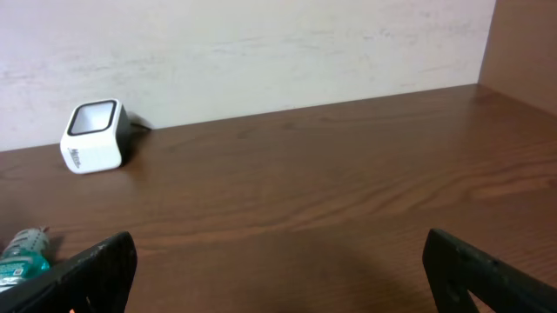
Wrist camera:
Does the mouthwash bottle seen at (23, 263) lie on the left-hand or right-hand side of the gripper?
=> left
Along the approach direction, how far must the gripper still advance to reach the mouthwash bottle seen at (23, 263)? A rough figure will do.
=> 13 centimetres
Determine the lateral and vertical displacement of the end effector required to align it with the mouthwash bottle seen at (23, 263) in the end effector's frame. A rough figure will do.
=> 24 centimetres left / 14 centimetres down
